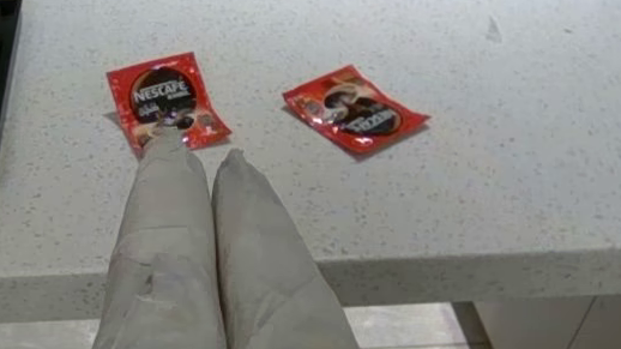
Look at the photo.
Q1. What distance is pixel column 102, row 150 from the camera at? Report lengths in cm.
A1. approximately 48.5 cm

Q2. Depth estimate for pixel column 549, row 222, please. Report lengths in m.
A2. approximately 0.473 m

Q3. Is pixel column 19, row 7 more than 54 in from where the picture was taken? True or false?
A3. false

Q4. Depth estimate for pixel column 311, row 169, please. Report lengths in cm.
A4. approximately 48.8 cm

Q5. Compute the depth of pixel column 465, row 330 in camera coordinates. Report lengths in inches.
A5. approximately 60.5 in

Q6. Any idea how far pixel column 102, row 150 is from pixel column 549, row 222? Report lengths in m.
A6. approximately 0.269 m

